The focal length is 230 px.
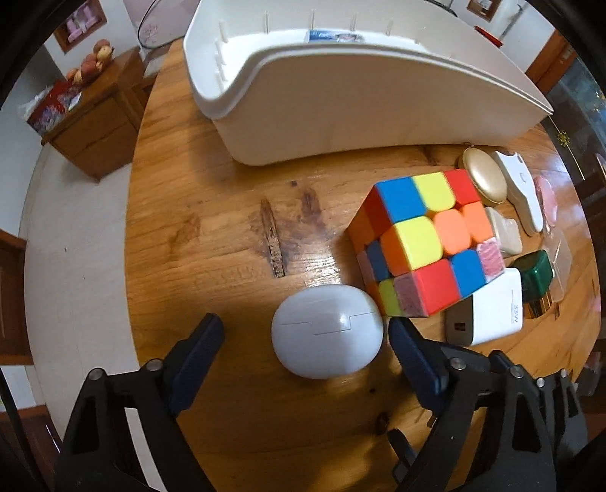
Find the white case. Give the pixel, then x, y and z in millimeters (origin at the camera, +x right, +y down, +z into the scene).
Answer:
(327, 336), at (10, 36, 97)

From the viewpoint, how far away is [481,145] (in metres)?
0.163

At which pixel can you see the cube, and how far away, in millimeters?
(424,242), 76 millimeters

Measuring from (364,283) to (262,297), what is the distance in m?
0.056

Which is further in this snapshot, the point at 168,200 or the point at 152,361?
the point at 168,200

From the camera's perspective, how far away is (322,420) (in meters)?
0.106

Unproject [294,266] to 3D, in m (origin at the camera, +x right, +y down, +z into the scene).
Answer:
(-0.005, 0.007, 0.127)

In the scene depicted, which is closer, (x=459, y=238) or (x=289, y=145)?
(x=459, y=238)

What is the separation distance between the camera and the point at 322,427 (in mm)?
105

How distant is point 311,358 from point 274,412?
47 mm

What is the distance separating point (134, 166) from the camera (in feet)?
0.452

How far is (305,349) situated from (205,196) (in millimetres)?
106

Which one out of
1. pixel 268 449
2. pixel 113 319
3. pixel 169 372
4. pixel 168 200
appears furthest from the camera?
pixel 113 319

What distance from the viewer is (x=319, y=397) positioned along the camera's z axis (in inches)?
4.33

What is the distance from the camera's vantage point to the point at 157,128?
0.147 m

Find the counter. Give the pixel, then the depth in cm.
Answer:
(212, 234), 12.8 cm

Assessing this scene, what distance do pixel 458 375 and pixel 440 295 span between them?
0.030m

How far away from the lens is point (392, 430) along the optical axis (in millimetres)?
101

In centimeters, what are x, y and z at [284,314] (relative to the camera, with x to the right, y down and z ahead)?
(-0.9, 2.7, 10.2)

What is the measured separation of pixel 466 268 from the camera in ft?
0.246
